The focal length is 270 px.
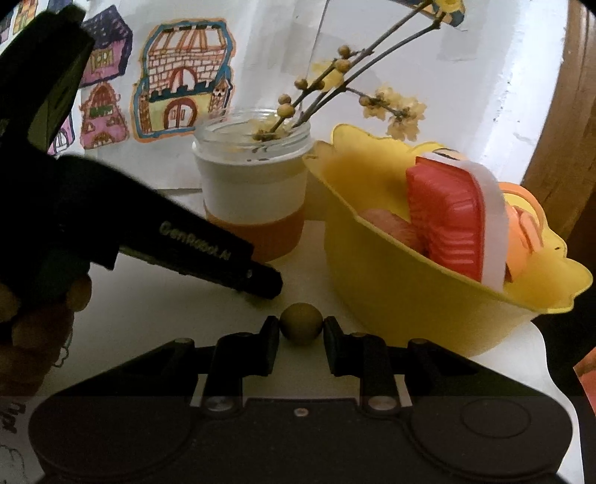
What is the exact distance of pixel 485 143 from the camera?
252 millimetres

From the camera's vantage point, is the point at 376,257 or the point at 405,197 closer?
the point at 376,257

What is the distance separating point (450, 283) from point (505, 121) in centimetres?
26.4

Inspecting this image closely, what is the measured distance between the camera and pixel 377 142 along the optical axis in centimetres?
23.2

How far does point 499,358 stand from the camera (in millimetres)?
175

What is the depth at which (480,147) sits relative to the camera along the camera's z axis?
0.258 metres

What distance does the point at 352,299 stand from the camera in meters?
0.170

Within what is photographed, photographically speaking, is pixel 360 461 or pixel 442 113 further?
pixel 442 113

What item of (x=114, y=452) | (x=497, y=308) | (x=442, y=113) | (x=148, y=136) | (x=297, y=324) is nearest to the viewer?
(x=114, y=452)

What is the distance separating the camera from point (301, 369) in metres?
0.159

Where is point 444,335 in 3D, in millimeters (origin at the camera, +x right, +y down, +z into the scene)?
(76, 41, 128)

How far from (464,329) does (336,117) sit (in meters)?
0.192

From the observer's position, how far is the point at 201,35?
0.487ft

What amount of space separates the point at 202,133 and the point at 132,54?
0.097m

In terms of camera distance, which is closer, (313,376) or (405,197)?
(313,376)

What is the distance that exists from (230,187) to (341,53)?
101 mm

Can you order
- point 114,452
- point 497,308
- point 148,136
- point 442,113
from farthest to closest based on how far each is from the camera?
point 442,113 → point 148,136 → point 497,308 → point 114,452

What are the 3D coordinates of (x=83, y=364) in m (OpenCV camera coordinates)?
(-0.139, 0.069, 0.127)

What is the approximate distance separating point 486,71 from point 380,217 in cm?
22.3

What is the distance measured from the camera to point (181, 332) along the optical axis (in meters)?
0.164

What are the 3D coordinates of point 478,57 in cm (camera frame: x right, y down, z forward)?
(18.0, -20.2, 18.3)

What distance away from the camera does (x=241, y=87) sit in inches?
7.29

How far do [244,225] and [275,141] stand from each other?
61mm
